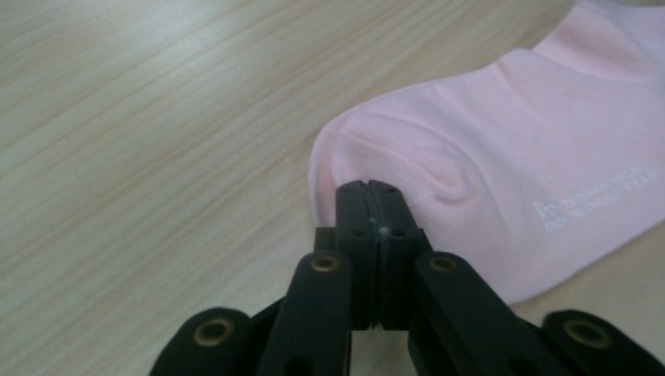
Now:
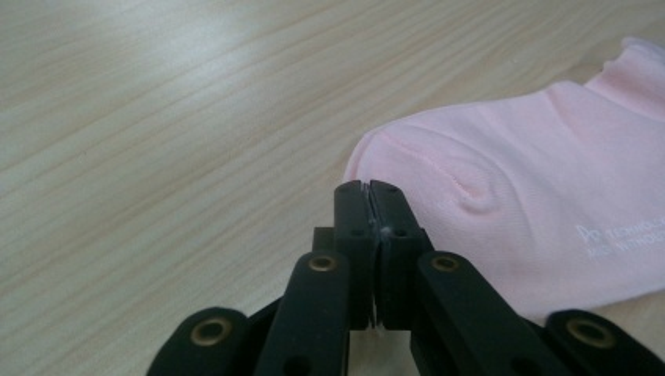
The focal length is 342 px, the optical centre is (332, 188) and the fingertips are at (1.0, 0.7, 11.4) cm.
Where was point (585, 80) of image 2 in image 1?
[535, 44]
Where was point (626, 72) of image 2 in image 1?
[575, 29]
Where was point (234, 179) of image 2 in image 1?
[216, 153]
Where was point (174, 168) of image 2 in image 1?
[158, 146]
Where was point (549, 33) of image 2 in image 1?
[506, 1]
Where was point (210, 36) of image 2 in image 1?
[182, 13]
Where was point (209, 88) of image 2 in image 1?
[186, 65]
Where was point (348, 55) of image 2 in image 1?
[322, 24]
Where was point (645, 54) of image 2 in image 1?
[593, 9]
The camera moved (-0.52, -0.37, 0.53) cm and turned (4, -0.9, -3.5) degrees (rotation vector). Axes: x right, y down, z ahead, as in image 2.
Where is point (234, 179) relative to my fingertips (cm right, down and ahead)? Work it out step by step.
Same point in image 1: (216, 153)
Lens distortion: small
With the camera's turn undone = (216, 153) rotated by (-4, 0.9, 3.5) degrees = (224, 170)
Disparity in x = 224 - 234 = -10 px
Pixels from centre = 224 - 332 = -108 px
Depth = (focal length * move right - pixels from centre * move ahead) / disparity = (342 * (-0.52) - (-108) * 0.53) / (-10) = (-177.84 - (-57.24)) / (-10) = -120.6 / (-10) = 12.1 cm
Right of the camera = (x - centre x) * depth / focal length = (234 - 332) * 12.1 / 342 = -3.5 cm
Down from the camera = (y - centre y) * depth / focal length = (179 - 188) * 12.1 / 342 = -0.3 cm
Offset = (right, down, depth) - fingertips = (-3.5, -0.3, 12.1) - (1.0, 0.7, 11.4) = (-4.5, -1.0, 0.7) cm
Would the fingertips close on that exact spot? maybe
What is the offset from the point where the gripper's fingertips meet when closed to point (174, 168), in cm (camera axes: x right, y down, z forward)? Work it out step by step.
Same point in image 1: (158, 146)
Lens distortion: small
With the camera's turn undone = (158, 146) rotated by (-4, 0.9, 3.5) degrees = (168, 160)
Disparity in y = 160 - 168 = -8 px, too small to triangulate
Estimated depth ~ 12.8 cm
Right of the camera = (x - centre x) * depth / focal length = (174 - 332) * 12.8 / 342 = -5.9 cm
Down from the camera = (y - centre y) * depth / focal length = (168 - 188) * 12.8 / 342 = -0.7 cm
Offset = (right, down, depth) - fingertips = (-5.9, -0.7, 12.8) - (1.0, 0.7, 11.4) = (-6.9, -1.4, 1.4) cm
Would the fingertips close on that exact spot? no
